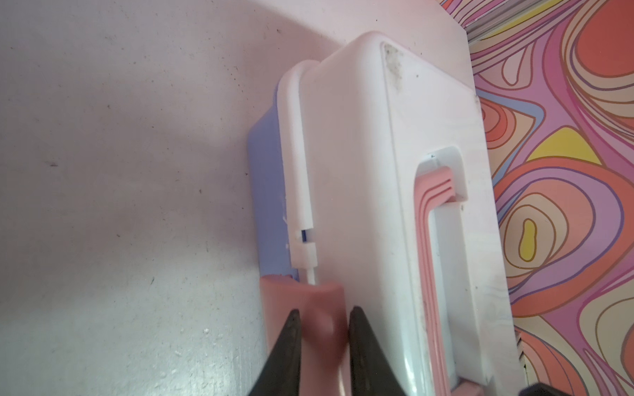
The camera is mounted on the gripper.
Q1. From the point at (x=50, y=230), how far is the pink latch at (x=305, y=296)? [mm] Tell me briefly.
A1. ~136 mm

Q2. At what distance from the camera does the pink handle at (x=426, y=220) appear? [mm] Tell me briefly.
A2. Roughly 115 mm.

Q3. camera distance: the point at (x=557, y=89) less than the pink latch at (x=305, y=296)? Return a boolean.
A3. false

